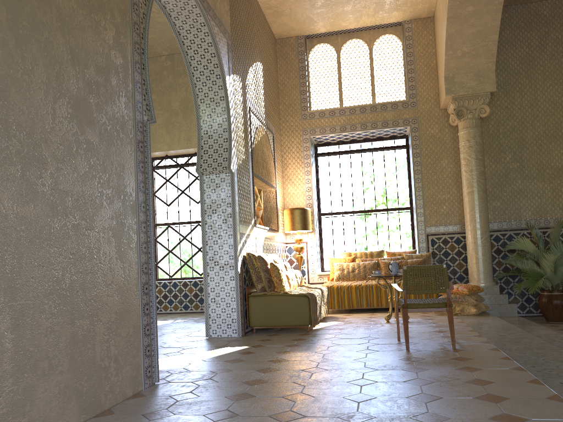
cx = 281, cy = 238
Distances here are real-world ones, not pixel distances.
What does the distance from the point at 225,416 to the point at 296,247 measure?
893 centimetres

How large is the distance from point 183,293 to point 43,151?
10.9 meters

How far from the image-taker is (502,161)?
12990 mm

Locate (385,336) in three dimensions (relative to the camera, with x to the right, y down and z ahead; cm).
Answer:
(180, 169, 839)

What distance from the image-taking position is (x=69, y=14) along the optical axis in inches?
176

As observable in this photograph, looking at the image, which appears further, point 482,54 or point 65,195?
point 482,54

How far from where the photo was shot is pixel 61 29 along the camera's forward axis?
14.3 ft

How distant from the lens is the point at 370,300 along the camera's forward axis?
40.1 feet

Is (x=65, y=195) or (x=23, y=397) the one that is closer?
(x=23, y=397)

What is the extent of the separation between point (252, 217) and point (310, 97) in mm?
5573

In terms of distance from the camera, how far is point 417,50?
1356cm

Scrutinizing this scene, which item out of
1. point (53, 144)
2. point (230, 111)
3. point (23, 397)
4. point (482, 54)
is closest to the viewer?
point (23, 397)

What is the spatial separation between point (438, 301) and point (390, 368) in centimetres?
184

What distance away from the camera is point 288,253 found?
46.1 ft

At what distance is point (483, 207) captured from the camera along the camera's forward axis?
40.0 ft

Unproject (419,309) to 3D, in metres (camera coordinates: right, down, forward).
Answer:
(2.05, 1.06, 7.25)

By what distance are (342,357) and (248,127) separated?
19.2 feet

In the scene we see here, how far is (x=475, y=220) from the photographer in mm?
12194

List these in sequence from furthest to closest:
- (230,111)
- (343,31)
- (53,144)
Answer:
(343,31)
(230,111)
(53,144)

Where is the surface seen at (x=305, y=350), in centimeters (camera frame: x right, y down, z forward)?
(36, 170, 736)

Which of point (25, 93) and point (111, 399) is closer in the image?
point (25, 93)

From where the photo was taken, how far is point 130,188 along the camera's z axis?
212 inches

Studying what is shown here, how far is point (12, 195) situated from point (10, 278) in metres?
0.63
